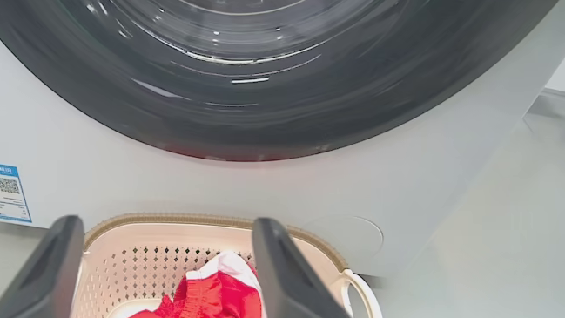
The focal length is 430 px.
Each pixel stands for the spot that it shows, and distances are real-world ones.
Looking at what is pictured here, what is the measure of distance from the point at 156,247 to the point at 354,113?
24.9 centimetres

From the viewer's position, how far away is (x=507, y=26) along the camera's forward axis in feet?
1.191

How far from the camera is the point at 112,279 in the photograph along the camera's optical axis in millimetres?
440

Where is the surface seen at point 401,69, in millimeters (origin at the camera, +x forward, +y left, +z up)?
(385, -94, 72)

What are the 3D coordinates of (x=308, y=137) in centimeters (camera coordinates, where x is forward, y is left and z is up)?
(41.9, -2.3, 2.0)

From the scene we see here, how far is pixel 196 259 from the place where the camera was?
478mm

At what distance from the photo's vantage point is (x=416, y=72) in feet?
1.263

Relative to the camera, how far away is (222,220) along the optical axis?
0.470 meters

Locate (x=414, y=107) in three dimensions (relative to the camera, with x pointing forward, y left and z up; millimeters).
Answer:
(400, -109, 42)

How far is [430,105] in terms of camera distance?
1.314ft

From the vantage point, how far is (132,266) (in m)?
0.451

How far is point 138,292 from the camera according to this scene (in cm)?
46.8

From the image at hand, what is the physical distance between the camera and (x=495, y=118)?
0.453m
